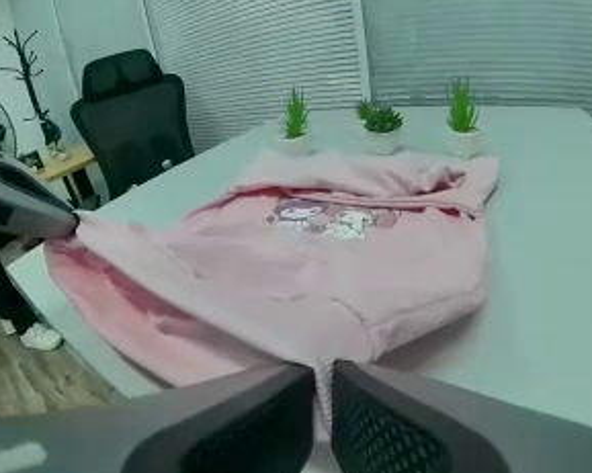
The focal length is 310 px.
Relative to the camera, the point at (189, 84) sits at a depth of 1414mm.
The estimated depth of the point at (316, 246) from the camera is 340mm.
Looking through the camera, the point at (189, 181) is about 648mm away.
The point at (476, 363) and the point at (189, 84) sit about 1626mm from each other.
With the point at (476, 363) set to zero depth, the point at (558, 259) sits at 52mm.
